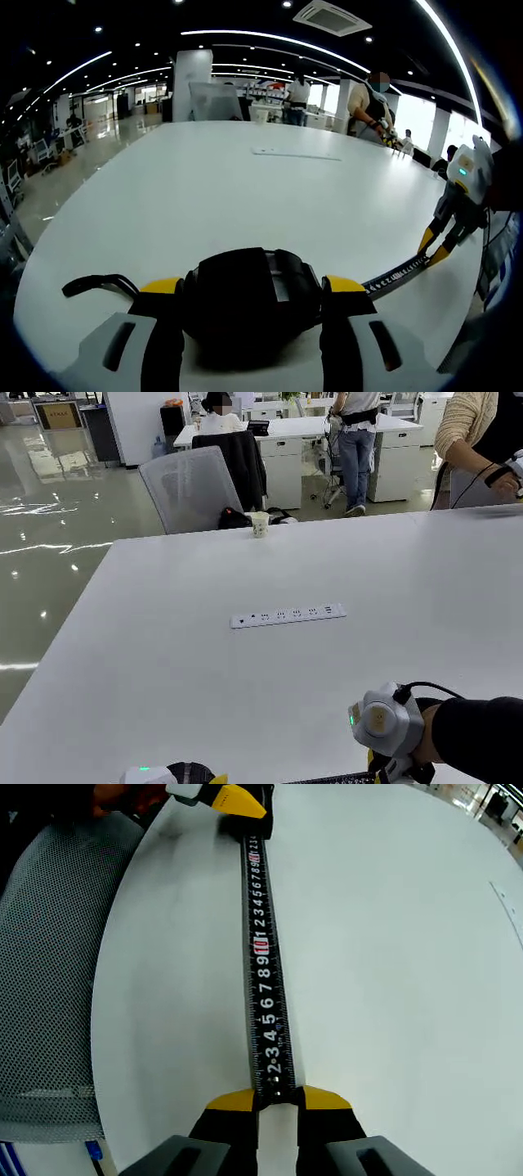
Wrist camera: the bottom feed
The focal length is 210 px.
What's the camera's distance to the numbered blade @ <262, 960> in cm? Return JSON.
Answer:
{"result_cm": 13.7}
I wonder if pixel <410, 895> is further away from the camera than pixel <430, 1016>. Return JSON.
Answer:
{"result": true}
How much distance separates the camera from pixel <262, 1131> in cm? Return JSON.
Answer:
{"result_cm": 11.7}
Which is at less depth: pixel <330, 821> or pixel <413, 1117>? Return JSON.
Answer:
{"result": "pixel <413, 1117>"}
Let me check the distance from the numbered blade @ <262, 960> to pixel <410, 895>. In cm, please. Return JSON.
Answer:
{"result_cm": 17.0}
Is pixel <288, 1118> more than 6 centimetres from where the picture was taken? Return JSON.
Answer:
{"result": true}
